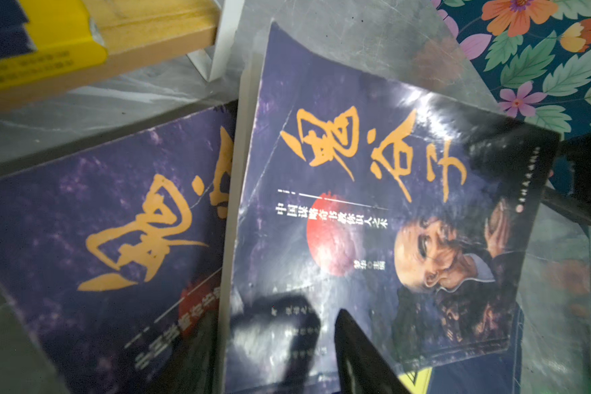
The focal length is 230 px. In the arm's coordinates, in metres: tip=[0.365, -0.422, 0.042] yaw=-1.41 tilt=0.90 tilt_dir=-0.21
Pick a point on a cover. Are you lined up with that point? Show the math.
Cover: pixel (393, 180)
Spot straight below the gripper: (276, 324)
Offset right in the image ≈ 0.066 m
Offset up in the image ≈ 0.066 m
Image right, in the arm's axes = (cos(yaw), sin(yaw)) = (cos(-1.41), sin(-1.41)) = (0.160, -0.987)
Image up, in the arm's axes = (-sin(yaw), cos(yaw)) = (0.987, 0.160)
Move = offset right × image right + offset up × image up = 0.066 × (0.160, -0.987) + 0.066 × (0.987, 0.160) = (0.076, -0.055) m
Goal = tip + move = (0.365, -0.422) + (0.076, -0.055) = (0.441, -0.477) m
Distance to move = √(0.076² + (-0.055)²) = 0.094 m
Lined up (within 0.02 m)? 0.094 ≥ 0.02, so no
